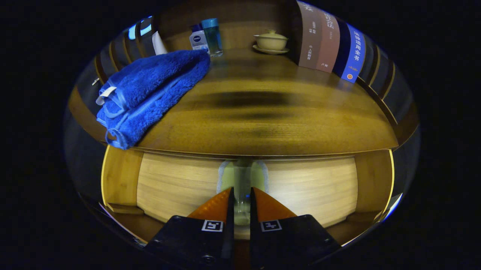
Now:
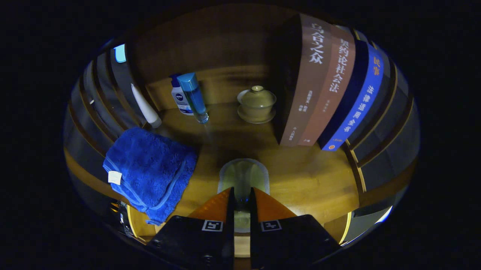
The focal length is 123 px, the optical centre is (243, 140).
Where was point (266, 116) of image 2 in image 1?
[282, 47]
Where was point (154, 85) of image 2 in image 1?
[171, 38]
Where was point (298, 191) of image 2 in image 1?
[331, 99]
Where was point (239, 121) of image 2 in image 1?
[255, 55]
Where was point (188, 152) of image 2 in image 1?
[203, 56]
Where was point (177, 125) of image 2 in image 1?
hidden
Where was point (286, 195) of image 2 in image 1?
[320, 99]
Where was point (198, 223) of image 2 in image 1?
on the gripper
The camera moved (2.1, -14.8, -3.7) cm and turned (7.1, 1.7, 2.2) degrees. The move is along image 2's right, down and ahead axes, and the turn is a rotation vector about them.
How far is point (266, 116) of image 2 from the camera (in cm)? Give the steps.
Match in image 1: (282, 47)
Lens distortion: too large to triangulate
Estimated depth ≈ 24.8 cm
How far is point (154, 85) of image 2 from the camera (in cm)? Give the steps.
Match in image 1: (171, 38)
Lens distortion: too large to triangulate
Estimated depth ≈ 24.8 cm
